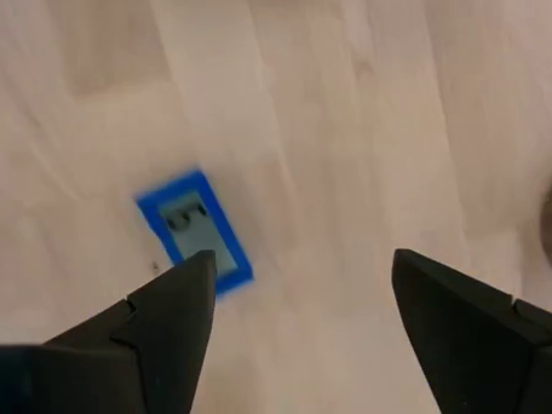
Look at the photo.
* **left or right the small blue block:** left
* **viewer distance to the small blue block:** 19 cm
